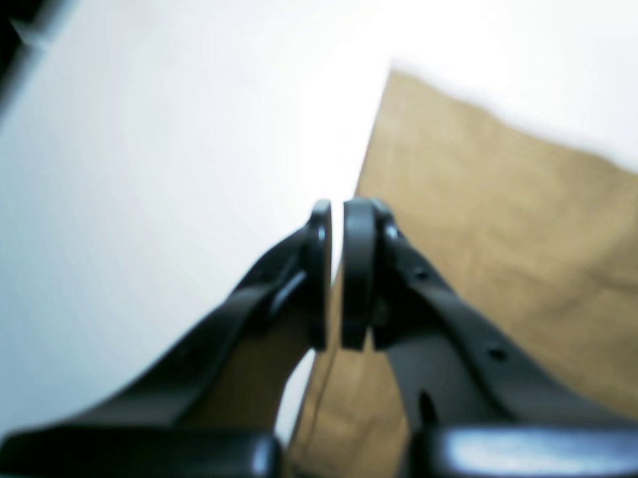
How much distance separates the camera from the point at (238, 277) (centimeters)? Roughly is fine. 23 cm.
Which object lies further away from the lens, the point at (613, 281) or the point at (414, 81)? The point at (414, 81).
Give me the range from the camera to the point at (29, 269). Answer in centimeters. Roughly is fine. 23 cm.
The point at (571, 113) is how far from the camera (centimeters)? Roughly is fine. 29 cm.
